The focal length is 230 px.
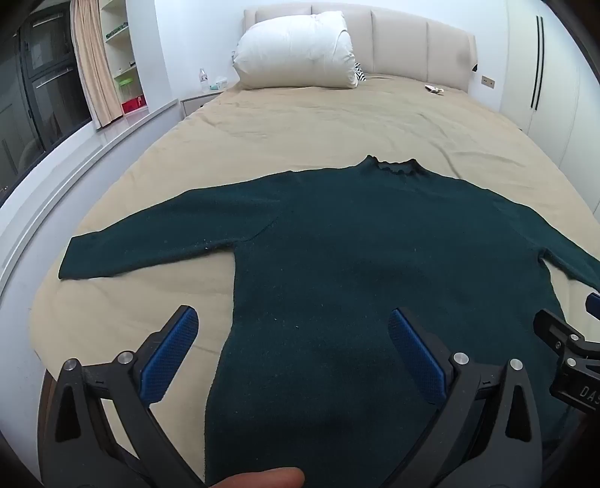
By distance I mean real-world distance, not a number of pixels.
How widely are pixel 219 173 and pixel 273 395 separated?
0.393 m

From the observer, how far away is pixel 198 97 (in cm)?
141.5

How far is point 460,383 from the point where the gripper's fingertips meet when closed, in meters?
0.096

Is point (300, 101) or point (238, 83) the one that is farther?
point (238, 83)

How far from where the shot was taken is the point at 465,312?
20.5cm

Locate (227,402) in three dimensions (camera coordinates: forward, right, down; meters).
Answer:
(0.169, -0.060, 0.142)

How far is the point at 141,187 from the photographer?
1.418ft

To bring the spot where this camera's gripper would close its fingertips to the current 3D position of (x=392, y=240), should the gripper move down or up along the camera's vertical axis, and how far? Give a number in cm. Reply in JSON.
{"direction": "up", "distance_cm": 3.9}

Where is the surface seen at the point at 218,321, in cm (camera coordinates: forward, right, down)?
(23.3, -8.1, 8.2)

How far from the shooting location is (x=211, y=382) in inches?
7.40

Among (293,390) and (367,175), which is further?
(367,175)

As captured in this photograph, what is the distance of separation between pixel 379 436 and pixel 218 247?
11.23 inches

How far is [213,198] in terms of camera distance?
1.201ft

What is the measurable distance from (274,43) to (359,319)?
116.8cm

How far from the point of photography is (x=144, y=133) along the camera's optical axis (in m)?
1.237

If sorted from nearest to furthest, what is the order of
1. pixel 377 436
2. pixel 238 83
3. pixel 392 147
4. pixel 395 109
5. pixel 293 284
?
pixel 377 436
pixel 293 284
pixel 392 147
pixel 395 109
pixel 238 83

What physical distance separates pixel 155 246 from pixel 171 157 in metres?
0.323

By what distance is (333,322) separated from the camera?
220 millimetres

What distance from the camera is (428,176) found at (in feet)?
1.222

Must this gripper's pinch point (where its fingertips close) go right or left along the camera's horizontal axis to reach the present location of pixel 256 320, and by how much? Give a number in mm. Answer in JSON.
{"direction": "left", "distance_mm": 38}

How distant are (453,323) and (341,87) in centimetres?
113.8

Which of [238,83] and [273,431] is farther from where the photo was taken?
[238,83]

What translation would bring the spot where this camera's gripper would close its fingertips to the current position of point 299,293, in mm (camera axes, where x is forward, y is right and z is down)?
(114, 6, 17)

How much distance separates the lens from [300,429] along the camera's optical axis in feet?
0.498

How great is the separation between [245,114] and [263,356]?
739 millimetres

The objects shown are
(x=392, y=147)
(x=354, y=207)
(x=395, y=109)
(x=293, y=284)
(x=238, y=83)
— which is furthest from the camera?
(x=238, y=83)

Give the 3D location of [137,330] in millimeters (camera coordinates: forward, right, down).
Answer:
(223, -189, 104)
